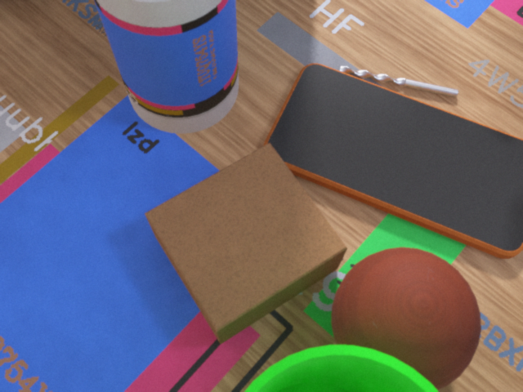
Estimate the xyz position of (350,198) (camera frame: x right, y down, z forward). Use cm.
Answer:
(4.7, 0.1, 30.3)

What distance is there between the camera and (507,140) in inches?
12.24

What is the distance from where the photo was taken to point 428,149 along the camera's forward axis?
308mm

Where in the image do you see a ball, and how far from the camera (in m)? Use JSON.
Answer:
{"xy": [409, 312], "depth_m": 0.220}

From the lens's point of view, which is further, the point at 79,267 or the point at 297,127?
the point at 297,127

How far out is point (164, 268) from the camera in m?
0.289

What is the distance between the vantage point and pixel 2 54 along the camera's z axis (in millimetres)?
338

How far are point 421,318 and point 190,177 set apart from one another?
0.144 metres

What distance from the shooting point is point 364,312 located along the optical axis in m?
0.227

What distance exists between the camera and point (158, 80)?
27.3 centimetres

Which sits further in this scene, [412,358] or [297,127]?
[297,127]

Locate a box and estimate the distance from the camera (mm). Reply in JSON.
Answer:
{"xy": [246, 241], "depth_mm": 258}

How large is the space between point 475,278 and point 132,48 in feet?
0.650

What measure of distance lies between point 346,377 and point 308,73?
6.72 inches

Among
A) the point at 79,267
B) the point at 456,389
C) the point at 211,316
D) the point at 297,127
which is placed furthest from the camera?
the point at 297,127

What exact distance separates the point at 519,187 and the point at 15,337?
262 mm

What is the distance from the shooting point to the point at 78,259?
290 millimetres

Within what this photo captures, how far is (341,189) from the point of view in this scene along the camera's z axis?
0.300 m

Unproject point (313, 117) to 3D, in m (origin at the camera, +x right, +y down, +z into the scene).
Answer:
(0.028, -0.043, 0.315)
